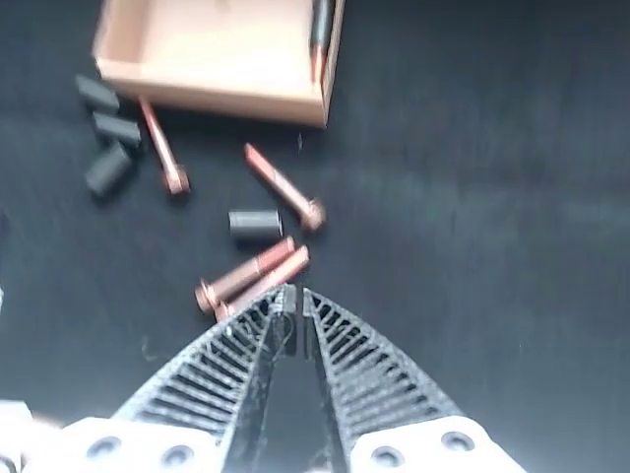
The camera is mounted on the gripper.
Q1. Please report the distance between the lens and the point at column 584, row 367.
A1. Looks like 28.5 cm.

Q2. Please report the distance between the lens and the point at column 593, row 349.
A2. Looks like 28.6 cm.

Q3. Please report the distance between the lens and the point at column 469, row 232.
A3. Looks like 30.8 cm.

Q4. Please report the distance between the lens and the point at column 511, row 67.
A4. Looks like 32.8 cm.

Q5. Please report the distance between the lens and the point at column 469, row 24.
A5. Looks like 33.9 cm.

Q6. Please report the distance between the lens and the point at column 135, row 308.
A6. Looks like 32.8 cm.

